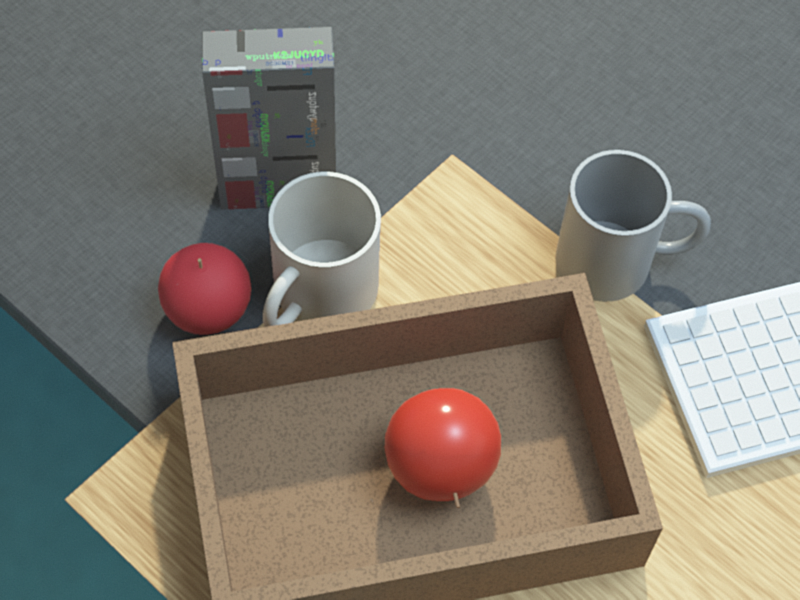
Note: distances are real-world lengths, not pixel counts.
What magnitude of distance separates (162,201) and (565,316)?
33.6 centimetres

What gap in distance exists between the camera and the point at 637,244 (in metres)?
1.13

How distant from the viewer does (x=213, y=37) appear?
3.582 ft

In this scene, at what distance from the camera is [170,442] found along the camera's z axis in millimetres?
1131

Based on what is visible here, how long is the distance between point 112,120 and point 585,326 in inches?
17.27

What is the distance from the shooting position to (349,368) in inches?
45.27

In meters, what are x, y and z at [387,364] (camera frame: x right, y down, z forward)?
(-0.009, 0.048, 1.157)

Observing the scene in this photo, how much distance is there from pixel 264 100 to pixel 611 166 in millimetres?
265

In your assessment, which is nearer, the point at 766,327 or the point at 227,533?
the point at 227,533

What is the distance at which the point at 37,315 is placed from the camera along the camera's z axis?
3.874ft

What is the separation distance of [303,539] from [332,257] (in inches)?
9.15

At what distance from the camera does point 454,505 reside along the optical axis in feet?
3.64

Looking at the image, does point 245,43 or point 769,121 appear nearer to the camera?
point 245,43

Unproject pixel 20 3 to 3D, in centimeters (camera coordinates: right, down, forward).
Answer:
(-32.6, -25.5, 133.0)

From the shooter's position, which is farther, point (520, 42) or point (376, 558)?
point (520, 42)

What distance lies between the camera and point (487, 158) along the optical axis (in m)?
1.26

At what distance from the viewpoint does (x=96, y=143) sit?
1260 millimetres
